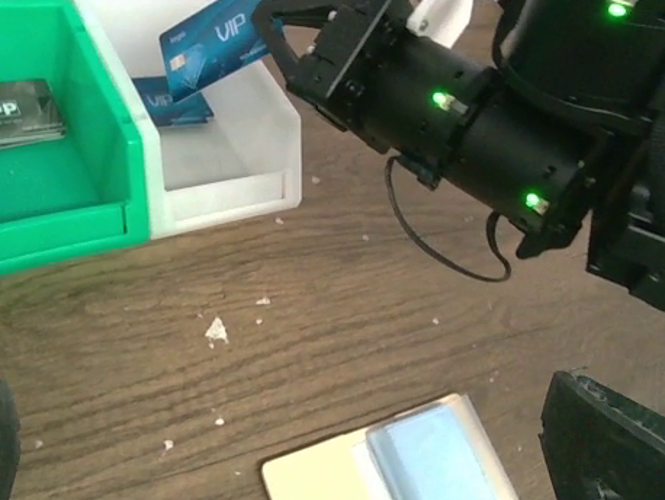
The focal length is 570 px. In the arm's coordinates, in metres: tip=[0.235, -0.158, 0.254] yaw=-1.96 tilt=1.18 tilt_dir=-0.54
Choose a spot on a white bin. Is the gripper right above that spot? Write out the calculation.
White bin: at (244, 196)
Where the gripper would land: below the picture
Offset right in the picture: about 0.047 m
Offset up in the picture: about 0.230 m
Picture right, in the arm's axes = (cos(yaw), sin(yaw)) = (cos(-1.96), sin(-1.96)) = (-0.379, -0.925)
Picture up, in the arm's axes = (-sin(yaw), cos(yaw)) = (0.925, -0.379)
Move = offset right * picture right + offset up * picture up = 0.047 * (-0.379, -0.925) + 0.230 * (0.925, -0.379) = (0.195, -0.131) m
Target = tip + move = (0.235, -0.158) + (0.195, -0.131) = (0.430, -0.289) m
Length of the move = sqrt(0.195^2 + (-0.131)^2) = 0.235 m
Lined up (within 0.02 m)? 0.235 >= 0.02, so no
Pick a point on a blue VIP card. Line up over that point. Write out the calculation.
Blue VIP card: at (217, 35)
Where the gripper would land: below the picture
Offset right in the picture: about 0.000 m
Offset up in the picture: about 0.274 m
Picture right, in the arm's axes = (cos(yaw), sin(yaw)) = (cos(-1.96), sin(-1.96)) = (-0.379, -0.925)
Picture up, in the arm's axes = (-sin(yaw), cos(yaw)) = (0.925, -0.379)
Move = offset right * picture right + offset up * picture up = 0.000 * (-0.379, -0.925) + 0.274 * (0.925, -0.379) = (0.253, -0.104) m
Target = tip + move = (0.235, -0.158) + (0.253, -0.104) = (0.488, -0.262) m
Length of the move = sqrt(0.253^2 + (-0.104)^2) = 0.274 m
Lined up before the move (within 0.02 m)? 0.274 >= 0.02, so no
